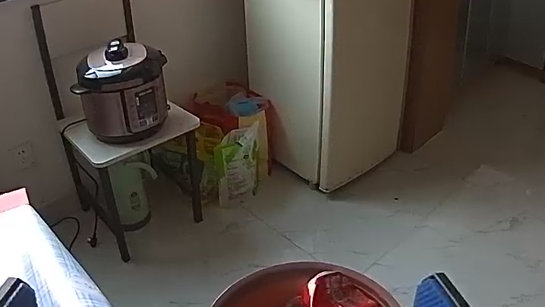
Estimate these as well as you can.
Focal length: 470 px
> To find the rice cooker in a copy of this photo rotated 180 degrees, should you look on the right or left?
right
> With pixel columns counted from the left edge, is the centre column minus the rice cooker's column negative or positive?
positive
